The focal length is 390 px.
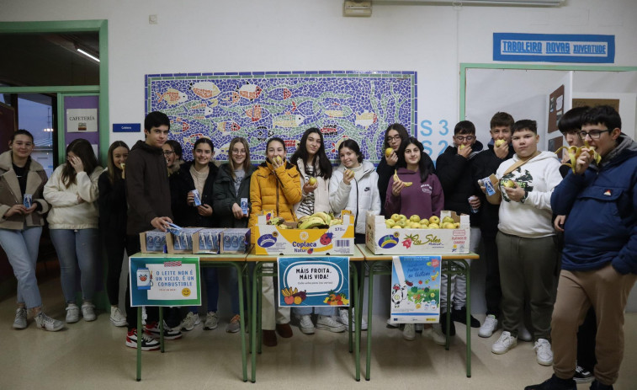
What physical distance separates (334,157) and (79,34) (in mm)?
2966

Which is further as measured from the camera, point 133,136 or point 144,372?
point 133,136

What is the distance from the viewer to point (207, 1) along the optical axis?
3.78m

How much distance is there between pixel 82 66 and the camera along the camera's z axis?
13.9 feet

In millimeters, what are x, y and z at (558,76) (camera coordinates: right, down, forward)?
(2369, -1172, 3809)

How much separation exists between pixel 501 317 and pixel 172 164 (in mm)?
3326

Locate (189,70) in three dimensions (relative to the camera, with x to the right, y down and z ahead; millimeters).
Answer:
(-1271, -1230, 3807)

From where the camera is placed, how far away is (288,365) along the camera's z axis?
2736mm

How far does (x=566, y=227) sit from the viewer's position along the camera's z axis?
7.20 feet

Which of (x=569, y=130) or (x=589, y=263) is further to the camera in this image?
(x=569, y=130)

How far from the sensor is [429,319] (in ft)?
8.10

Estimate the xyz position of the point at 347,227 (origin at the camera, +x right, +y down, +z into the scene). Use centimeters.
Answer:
(18, 21, 244)

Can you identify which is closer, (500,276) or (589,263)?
(589,263)

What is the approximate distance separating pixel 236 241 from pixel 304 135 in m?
1.29

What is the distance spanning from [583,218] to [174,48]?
12.1 ft

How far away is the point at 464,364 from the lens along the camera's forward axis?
2.75 m

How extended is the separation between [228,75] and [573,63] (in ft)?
11.2

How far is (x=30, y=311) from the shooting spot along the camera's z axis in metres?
3.41

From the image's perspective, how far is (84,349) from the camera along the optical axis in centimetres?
299

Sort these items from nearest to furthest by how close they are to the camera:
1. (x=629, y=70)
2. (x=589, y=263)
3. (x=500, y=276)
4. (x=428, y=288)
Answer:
(x=589, y=263) < (x=428, y=288) < (x=500, y=276) < (x=629, y=70)

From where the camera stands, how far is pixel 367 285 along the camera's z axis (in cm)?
372

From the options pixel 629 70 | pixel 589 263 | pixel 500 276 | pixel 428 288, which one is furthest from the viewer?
pixel 629 70

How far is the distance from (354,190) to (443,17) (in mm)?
1981
